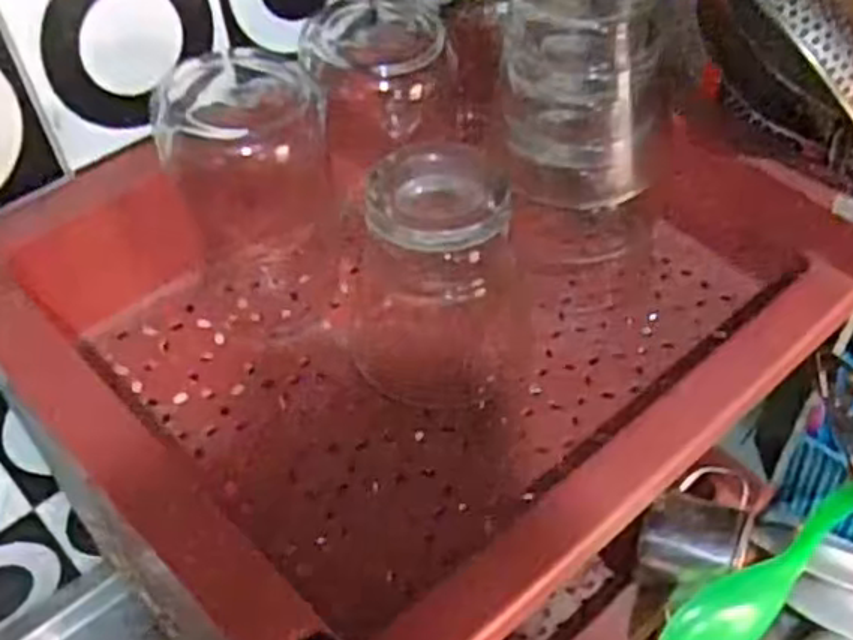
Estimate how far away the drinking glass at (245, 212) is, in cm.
46.2
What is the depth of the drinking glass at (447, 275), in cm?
44.2
